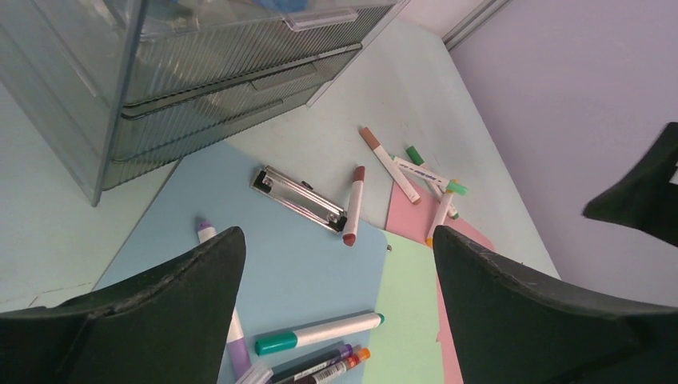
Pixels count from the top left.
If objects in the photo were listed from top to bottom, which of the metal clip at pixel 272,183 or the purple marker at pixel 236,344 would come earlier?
the metal clip

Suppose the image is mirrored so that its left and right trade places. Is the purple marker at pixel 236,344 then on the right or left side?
right

